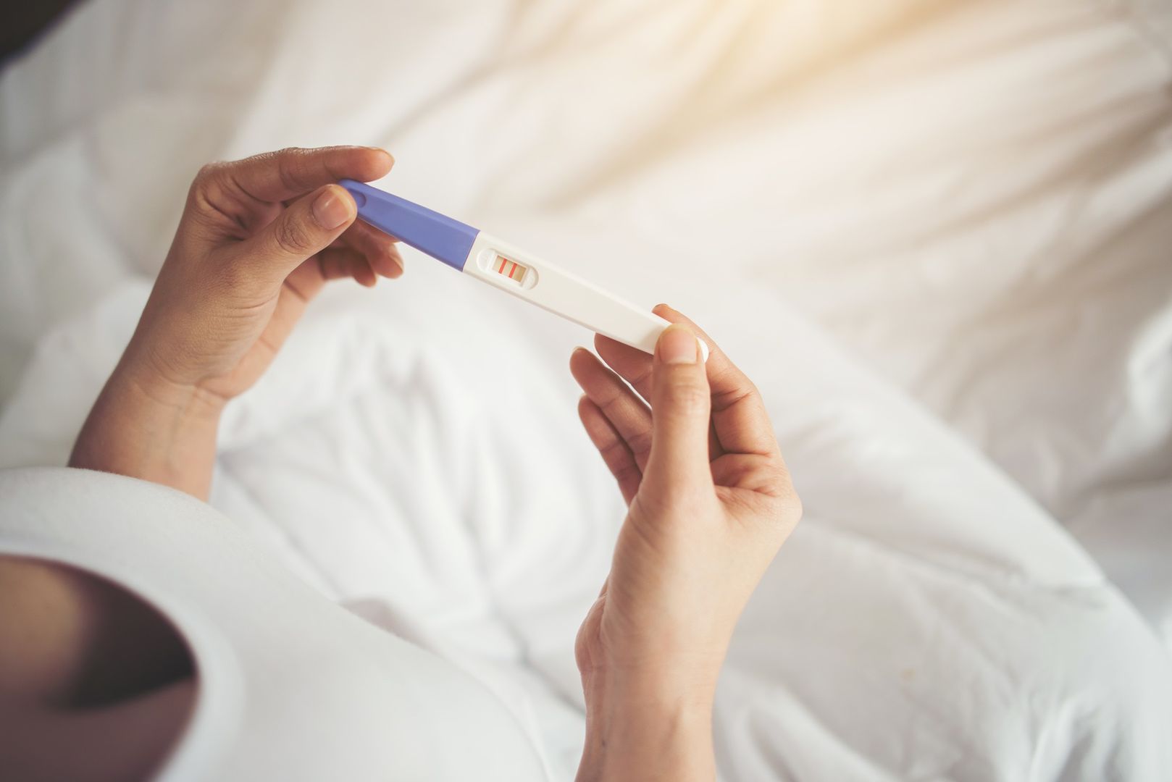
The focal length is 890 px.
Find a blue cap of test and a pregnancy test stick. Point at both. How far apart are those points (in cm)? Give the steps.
Blue cap of test: pixel (413, 224), depth ≈ 29.3 cm
Pregnancy test stick: pixel (508, 267), depth ≈ 29.6 cm
Difference in the image plane ≈ 3.3 cm
Depth difference = 29.6 − 29.3 = 0.3 cm
Total distance = √(difference in the image plane² + depth difference²) = √(3.3² + 0.3²) = 3.3 cm
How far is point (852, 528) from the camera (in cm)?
36.2
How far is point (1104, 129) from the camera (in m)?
0.425
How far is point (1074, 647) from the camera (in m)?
0.308
